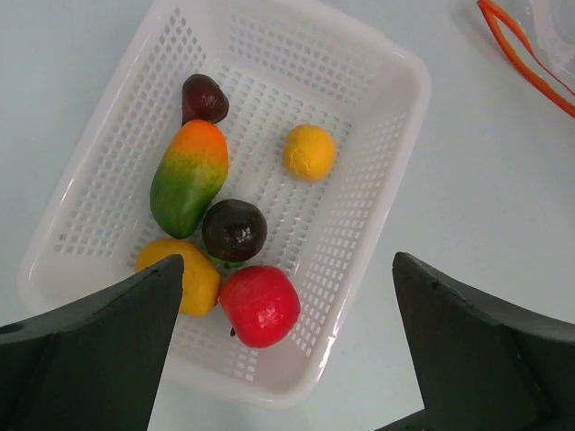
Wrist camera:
<question>the green-orange mango further than 0.18 m from cam
(yes/no)</question>
<answer>yes</answer>
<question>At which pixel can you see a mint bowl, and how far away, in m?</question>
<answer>no mint bowl visible</answer>
